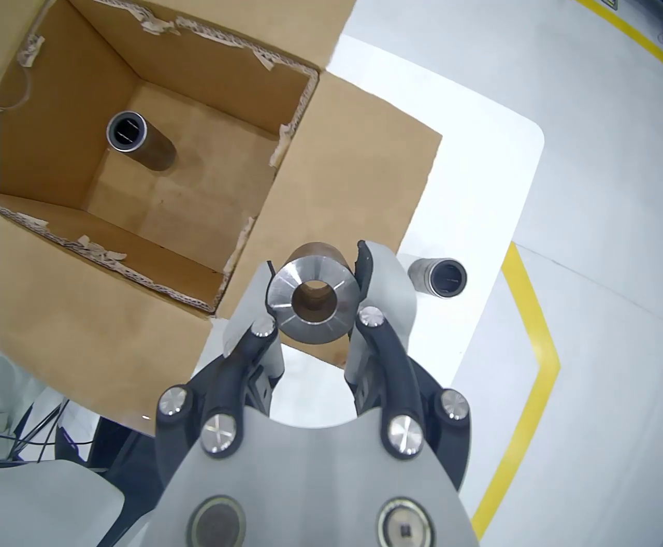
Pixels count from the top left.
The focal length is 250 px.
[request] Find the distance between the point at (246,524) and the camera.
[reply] 4.3 cm
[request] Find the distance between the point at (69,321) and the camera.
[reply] 19.7 cm
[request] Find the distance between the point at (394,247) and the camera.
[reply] 21.0 cm
